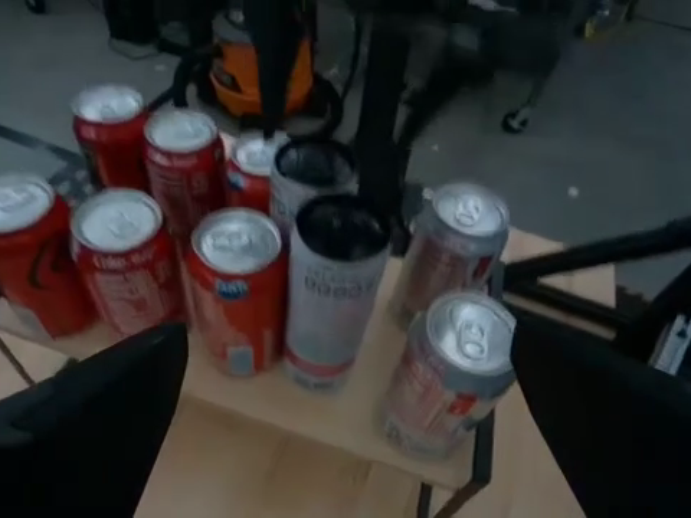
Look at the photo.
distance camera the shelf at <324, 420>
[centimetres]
I'd estimate 34.6 centimetres.
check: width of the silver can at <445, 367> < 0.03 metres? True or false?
false
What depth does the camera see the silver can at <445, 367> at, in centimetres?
I'd estimate 25.5 centimetres.
